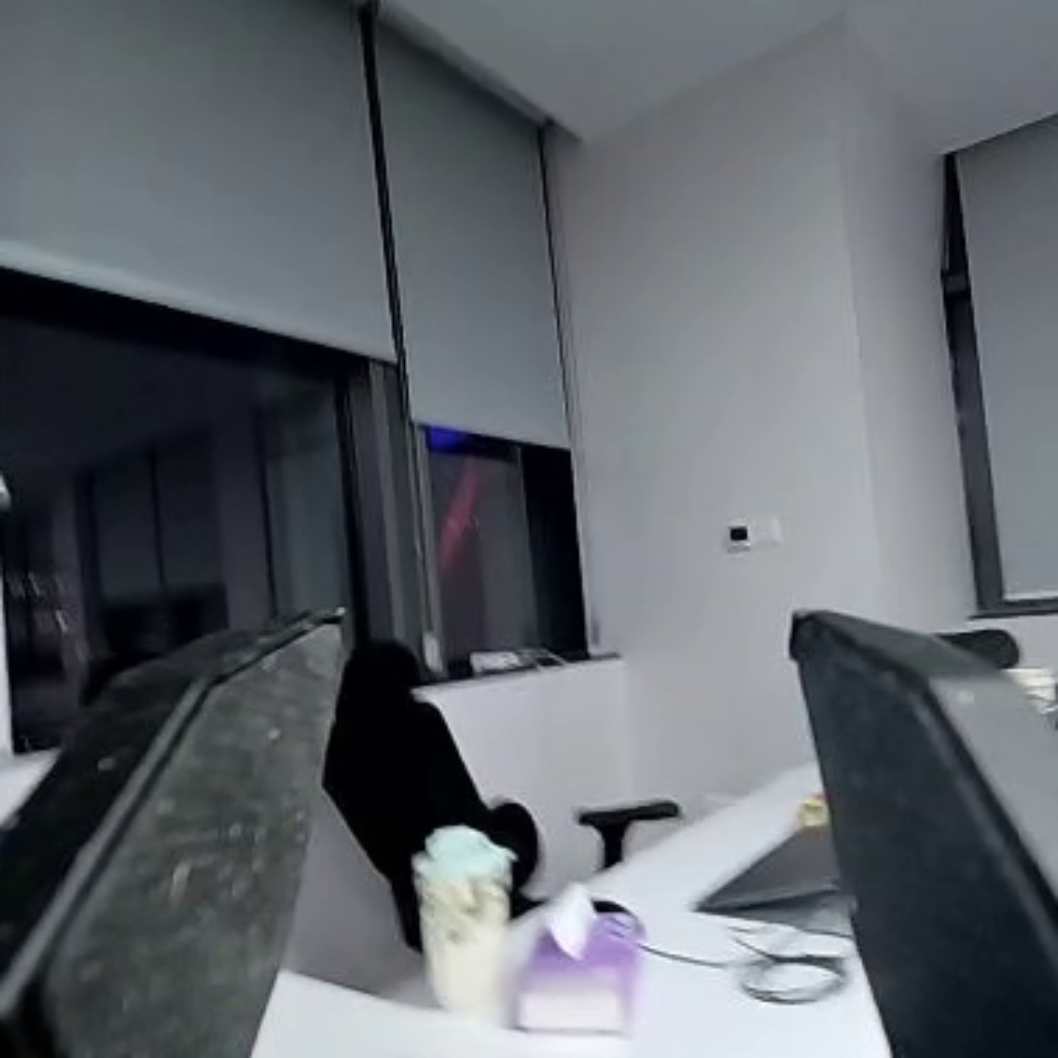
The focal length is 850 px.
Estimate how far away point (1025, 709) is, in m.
0.069
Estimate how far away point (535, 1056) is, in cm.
66.4
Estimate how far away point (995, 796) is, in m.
0.061
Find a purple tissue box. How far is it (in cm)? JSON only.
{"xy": [580, 997], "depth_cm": 70.9}
